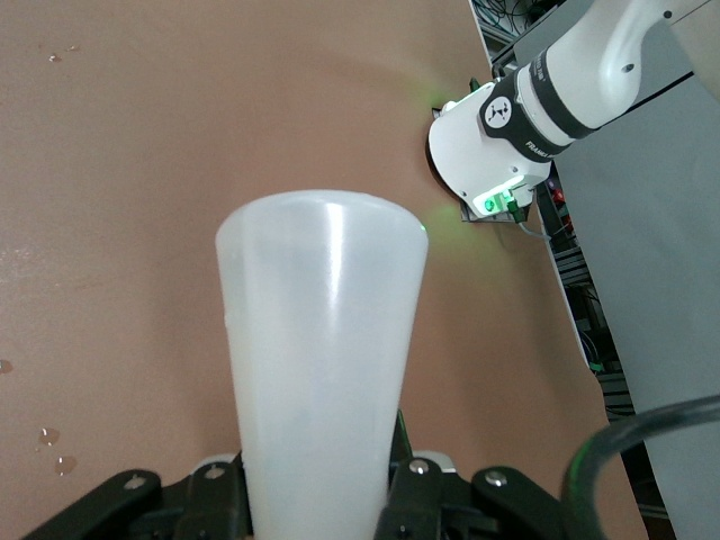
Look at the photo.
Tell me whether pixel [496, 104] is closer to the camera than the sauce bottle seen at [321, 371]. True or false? false
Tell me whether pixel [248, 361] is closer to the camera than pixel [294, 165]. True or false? true
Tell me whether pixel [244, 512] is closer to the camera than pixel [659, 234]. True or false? true
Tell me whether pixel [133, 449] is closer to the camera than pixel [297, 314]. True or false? false
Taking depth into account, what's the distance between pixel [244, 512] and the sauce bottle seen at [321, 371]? Taking depth into account, pixel [244, 512] and the sauce bottle seen at [321, 371] are 3.7cm apart.
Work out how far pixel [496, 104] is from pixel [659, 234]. The distance separating pixel [496, 104] and pixel [659, 234] is roughly 85.2cm.
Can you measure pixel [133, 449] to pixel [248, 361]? Pixel [248, 361] lies at a distance from pixel [133, 449] of about 26.3cm.
